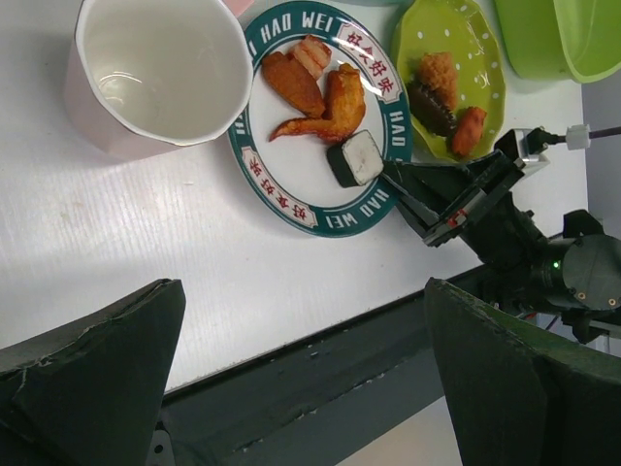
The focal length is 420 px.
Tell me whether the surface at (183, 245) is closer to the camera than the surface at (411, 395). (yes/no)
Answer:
yes
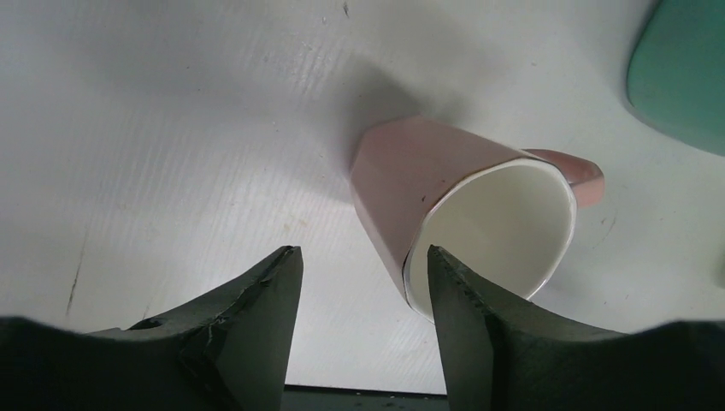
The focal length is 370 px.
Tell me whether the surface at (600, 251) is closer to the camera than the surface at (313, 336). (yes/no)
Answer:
no
